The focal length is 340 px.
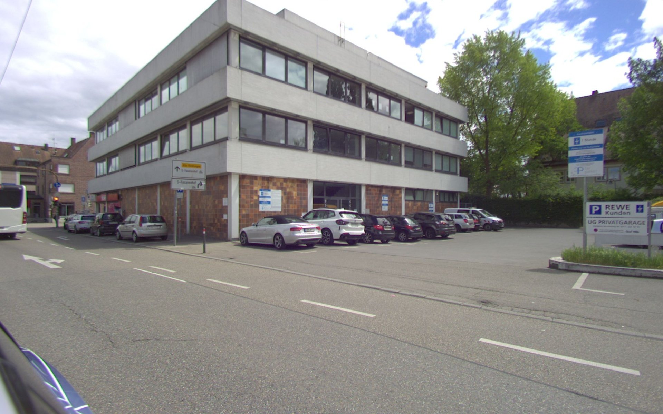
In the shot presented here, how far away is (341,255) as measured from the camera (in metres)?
12.0

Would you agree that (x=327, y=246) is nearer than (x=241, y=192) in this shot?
Yes

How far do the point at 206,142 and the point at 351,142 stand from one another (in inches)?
446

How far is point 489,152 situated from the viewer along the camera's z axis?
141 ft

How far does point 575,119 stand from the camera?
50502 mm

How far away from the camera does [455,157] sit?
118ft

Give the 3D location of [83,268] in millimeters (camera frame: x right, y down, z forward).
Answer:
(-6815, 1718, 9677)

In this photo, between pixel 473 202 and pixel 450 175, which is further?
pixel 473 202

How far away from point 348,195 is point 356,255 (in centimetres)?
1812

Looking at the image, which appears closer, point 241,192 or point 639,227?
point 639,227

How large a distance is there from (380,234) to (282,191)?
246 inches

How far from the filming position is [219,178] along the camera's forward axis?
18.5 metres

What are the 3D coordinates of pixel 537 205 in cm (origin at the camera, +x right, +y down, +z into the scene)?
(2140, -2, 3486)

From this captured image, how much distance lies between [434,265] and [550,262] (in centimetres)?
389

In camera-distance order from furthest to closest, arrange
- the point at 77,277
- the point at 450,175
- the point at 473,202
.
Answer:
the point at 473,202
the point at 450,175
the point at 77,277

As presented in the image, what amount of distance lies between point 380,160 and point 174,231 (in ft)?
57.4

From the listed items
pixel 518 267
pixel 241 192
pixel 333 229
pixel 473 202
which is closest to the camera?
pixel 518 267

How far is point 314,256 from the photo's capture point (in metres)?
11.8

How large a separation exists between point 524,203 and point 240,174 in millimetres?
30636

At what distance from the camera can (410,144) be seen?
29.5m

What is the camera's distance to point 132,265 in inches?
408

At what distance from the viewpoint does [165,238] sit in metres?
18.9

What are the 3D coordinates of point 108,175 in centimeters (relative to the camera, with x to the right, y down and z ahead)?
(-2289, -309, 3617)
